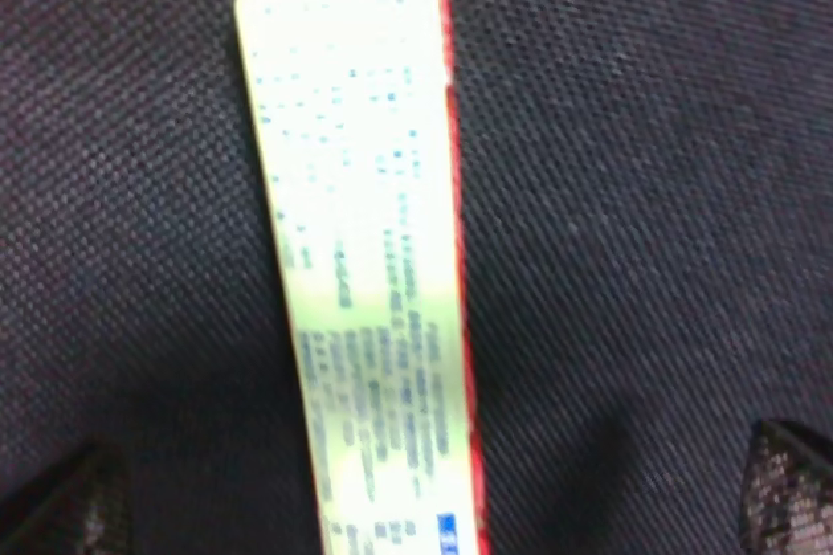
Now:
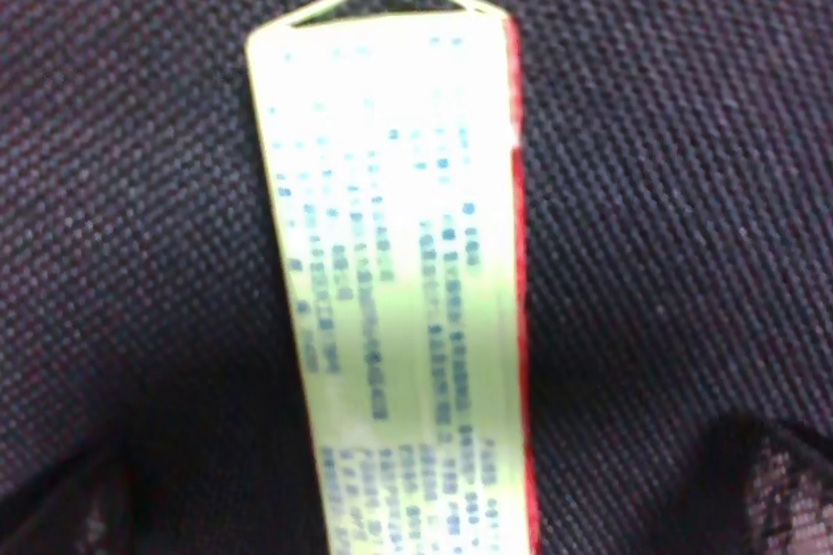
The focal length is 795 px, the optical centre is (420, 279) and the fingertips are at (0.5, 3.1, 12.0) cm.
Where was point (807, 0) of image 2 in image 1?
out of view
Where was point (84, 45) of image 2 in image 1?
[99, 5]
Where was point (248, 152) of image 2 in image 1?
[233, 95]
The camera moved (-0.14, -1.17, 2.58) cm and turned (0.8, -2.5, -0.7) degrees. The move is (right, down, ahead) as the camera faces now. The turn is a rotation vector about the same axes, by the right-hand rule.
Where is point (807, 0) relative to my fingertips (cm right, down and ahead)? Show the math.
Same point in image 1: out of view, so can't triangulate
Depth by eye ≈ 10.4 cm
Right of the camera = (x − centre x) × depth ÷ focal length = (807 − 420) × 10.4 ÷ 795 = 5.1 cm
Down from the camera = (y − centre y) × depth ÷ focal length = (0 − 279) × 10.4 ÷ 795 = -3.6 cm
From the fingertips = (right, down, depth) − fingertips = (5.1, -3.6, 10.4) − (0.5, 3.1, 12.0) = (4.6, -6.7, -1.6) cm
Is that point where the fingertips would close? no
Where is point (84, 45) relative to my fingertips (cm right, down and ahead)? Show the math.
Same point in image 1: (99, 5)
Lens distortion: small
With the camera's turn undone = (99, 5) rotated by (-0.8, 2.5, 0.7) degrees = (143, 18)
Parallax in x = 143 − 84 = 59 px
Pixels from centre = 143 − 420 = -277 px
Depth = (focal length × move right − pixels from centre × move ahead) ÷ parallax = (795 × (-0.14) − (-277) × 2.58) ÷ 59 = (-111.3 − (-714.66)) ÷ 59 = 603.36 ÷ 59 = 10.2 cm
Right of the camera = (x − centre x) × depth ÷ focal length = (84 − 420) × 10.2 ÷ 795 = -4.3 cm
Down from the camera = (y − centre y) × depth ÷ focal length = (45 − 279) × 10.2 ÷ 795 = -3.0 cm
From the fingertips = (right, down, depth) − fingertips = (-4.3, -3.0, 10.2) − (0.5, 3.1, 12.0) = (-4.8, -6.1, -1.8) cm
Is that point where the fingertips would close? no
